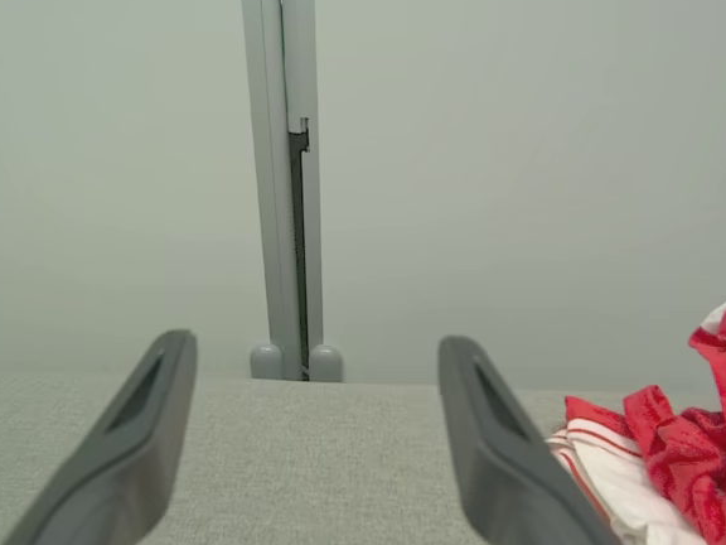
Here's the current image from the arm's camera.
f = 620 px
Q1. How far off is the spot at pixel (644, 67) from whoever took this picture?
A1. About 59.5 cm.

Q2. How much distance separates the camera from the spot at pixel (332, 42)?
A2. I'd estimate 60.8 cm.

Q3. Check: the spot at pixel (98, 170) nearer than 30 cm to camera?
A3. no

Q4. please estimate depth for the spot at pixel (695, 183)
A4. Depth: 62.9 cm.

